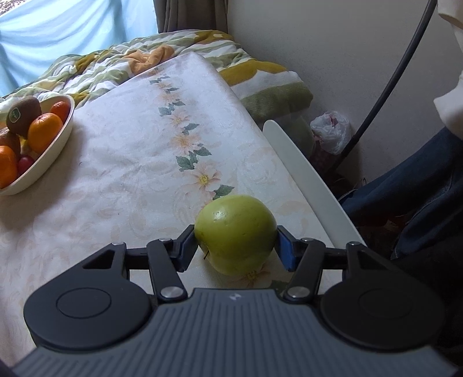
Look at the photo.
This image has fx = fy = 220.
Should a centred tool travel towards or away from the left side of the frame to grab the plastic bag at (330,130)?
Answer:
Away from
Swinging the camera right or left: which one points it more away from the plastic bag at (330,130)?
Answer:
Left
